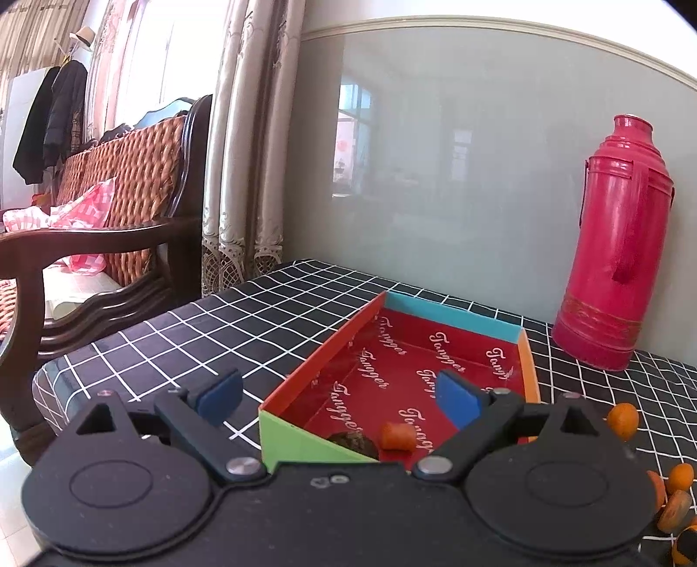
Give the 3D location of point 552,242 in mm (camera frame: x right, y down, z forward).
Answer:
(359, -89, 465)

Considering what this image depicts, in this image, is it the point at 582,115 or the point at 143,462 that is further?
the point at 582,115

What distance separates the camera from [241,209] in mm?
611

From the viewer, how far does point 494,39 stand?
1.341 feet

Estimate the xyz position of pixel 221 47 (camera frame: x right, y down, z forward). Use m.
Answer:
(-0.277, -0.570, 0.549)

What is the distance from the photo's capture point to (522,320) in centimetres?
47.8

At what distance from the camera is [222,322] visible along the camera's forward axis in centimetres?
37.6

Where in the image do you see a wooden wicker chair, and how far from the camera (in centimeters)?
(109,230), 50.4 centimeters

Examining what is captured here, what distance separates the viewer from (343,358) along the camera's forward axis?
0.940 ft

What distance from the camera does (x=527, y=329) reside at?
44.6 centimetres

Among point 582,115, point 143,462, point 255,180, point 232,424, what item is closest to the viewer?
point 143,462

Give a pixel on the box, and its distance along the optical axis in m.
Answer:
(453, 321), 0.344 m

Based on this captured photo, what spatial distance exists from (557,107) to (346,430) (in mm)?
585

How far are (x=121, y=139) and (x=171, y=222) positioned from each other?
62.4 cm

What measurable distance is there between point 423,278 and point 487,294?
126mm

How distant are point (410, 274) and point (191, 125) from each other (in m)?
0.615

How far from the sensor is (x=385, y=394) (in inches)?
11.04

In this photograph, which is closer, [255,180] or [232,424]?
[232,424]

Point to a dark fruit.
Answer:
(354, 443)

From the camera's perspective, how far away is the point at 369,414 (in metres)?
0.255
